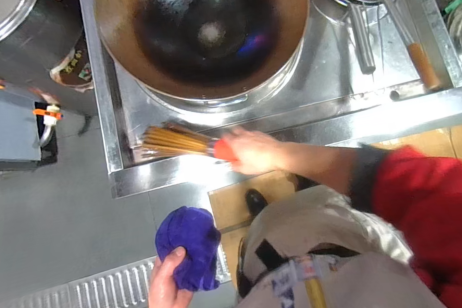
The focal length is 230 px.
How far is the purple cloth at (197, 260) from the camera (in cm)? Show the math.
Endpoints: (189, 206), (189, 291)
Actual span ≈ 15.5 cm
Apparent span = 291 − 206 = 85 px
Distance from the camera = focal length × actual span ÷ apparent span = 230 × 15.5 ÷ 85 = 41.9 cm
